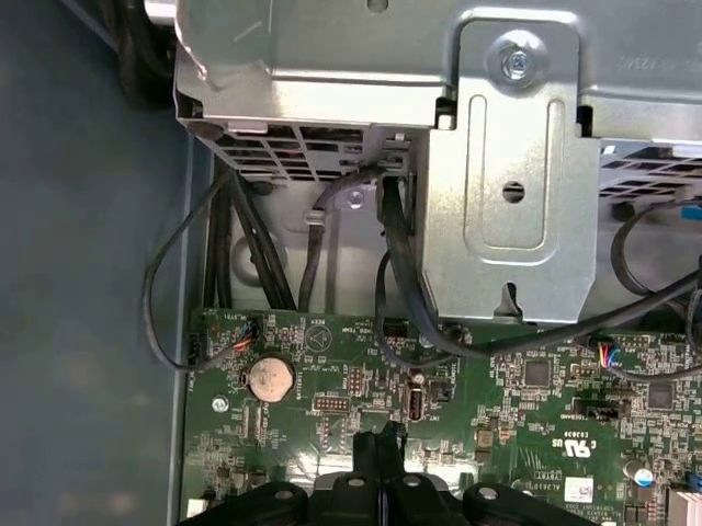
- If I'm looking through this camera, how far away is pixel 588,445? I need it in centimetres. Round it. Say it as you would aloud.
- twenty centimetres
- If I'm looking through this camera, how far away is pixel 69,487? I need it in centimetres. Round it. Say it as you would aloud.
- thirteen centimetres
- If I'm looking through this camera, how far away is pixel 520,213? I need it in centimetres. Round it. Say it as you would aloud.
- twelve centimetres
